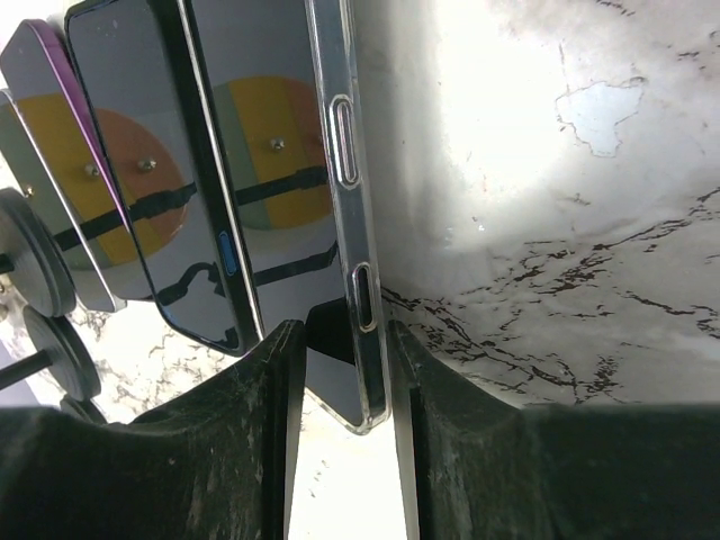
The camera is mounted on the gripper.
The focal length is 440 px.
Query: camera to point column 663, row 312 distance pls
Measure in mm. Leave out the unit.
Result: 99
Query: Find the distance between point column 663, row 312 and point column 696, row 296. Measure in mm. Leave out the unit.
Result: 7
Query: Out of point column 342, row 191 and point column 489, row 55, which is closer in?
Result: point column 489, row 55
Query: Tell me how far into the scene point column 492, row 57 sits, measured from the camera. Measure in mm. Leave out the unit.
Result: 99
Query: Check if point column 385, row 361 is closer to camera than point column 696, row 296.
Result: No.
